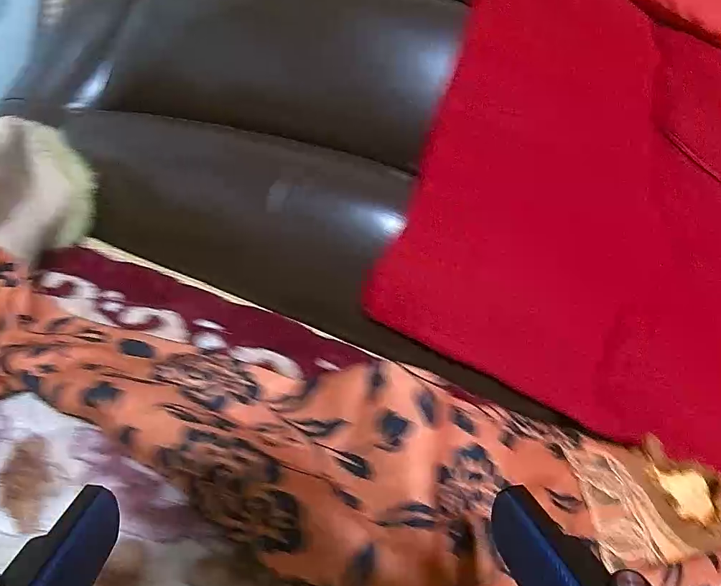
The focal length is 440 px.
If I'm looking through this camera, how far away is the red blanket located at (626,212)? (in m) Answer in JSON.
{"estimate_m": 0.380}
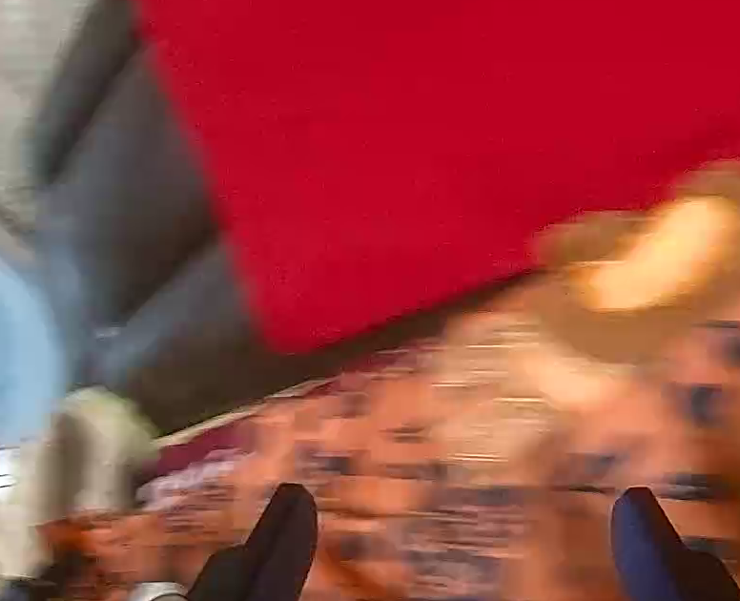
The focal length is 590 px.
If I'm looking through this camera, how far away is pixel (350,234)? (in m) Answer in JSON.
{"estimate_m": 0.433}
